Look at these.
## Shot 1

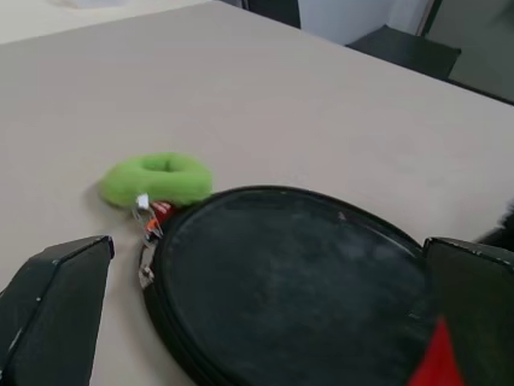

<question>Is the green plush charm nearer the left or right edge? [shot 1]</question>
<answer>left</answer>
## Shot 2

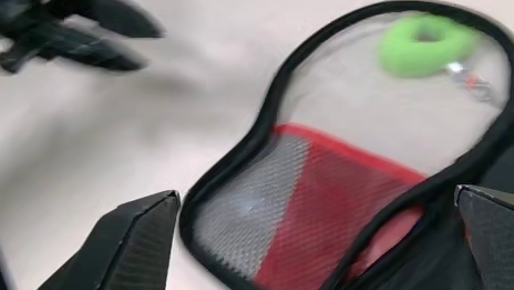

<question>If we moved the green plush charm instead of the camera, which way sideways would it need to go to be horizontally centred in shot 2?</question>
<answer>left</answer>
